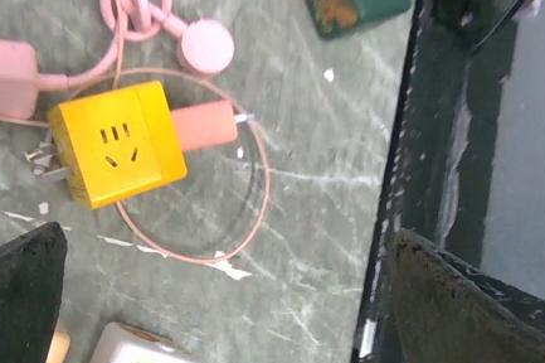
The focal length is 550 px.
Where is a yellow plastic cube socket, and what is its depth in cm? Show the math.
Position in the image: (112, 126)
Endpoints: (61, 160), (173, 126)
Size in pixels = √((173 − 61)² + (160 − 126)²) = 117 px
Actual size ≈ 6.6 cm
Distance from the camera = focal length × actual size ÷ size in pixels = 550 × 6.6 ÷ 117 = 31.0 cm
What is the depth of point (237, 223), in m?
0.399
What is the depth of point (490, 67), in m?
0.531
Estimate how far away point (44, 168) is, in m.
0.341
